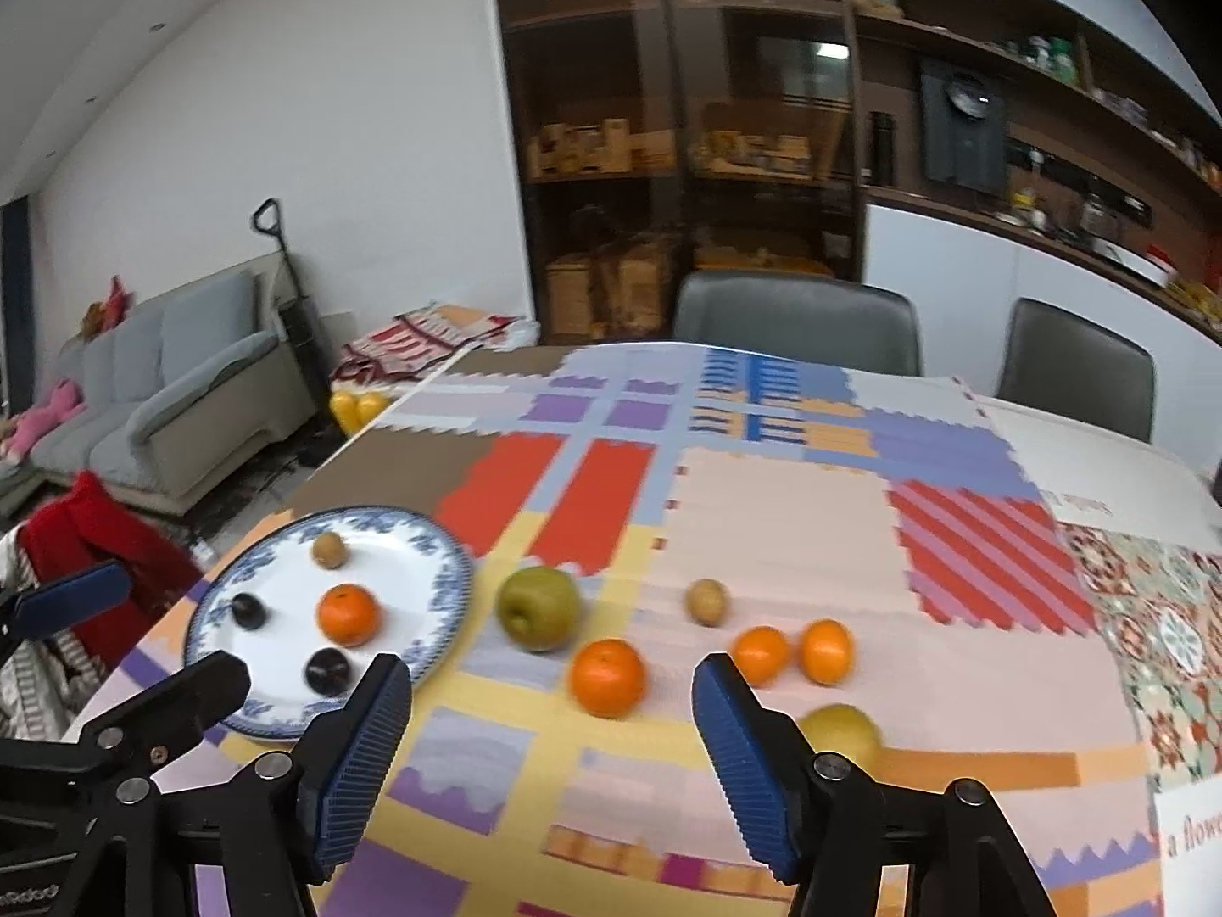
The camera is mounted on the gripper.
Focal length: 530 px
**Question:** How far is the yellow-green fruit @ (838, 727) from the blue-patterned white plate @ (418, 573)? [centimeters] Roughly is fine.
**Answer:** Around 28 cm, point to point.

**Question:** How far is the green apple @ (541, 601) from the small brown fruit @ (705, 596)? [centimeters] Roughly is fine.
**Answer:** Around 10 cm, point to point.

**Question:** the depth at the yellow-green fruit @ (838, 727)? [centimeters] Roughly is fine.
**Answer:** The yellow-green fruit @ (838, 727) sits about 19 cm away.

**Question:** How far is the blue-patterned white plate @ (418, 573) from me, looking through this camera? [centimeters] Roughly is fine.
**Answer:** Looks like 35 cm.

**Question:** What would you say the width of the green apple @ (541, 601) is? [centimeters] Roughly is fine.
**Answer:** The green apple @ (541, 601): about 5 cm.

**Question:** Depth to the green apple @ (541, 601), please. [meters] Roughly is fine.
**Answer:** Somewhere near 0.28 m.

